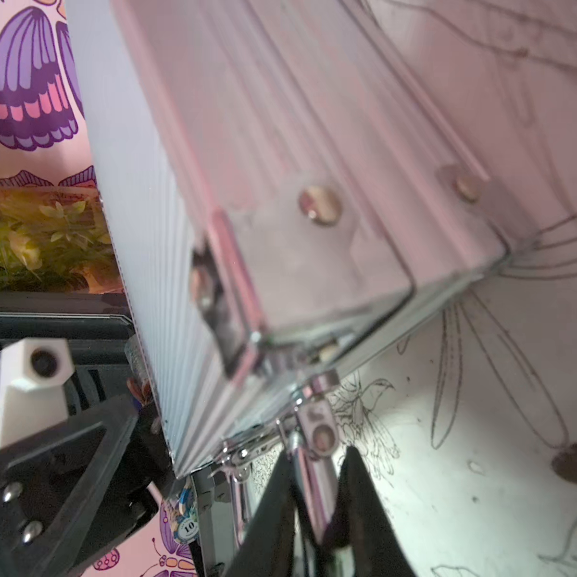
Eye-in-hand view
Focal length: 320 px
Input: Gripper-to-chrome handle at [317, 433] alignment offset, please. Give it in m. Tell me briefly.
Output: Jog 0.000 m to the left and 0.029 m up.
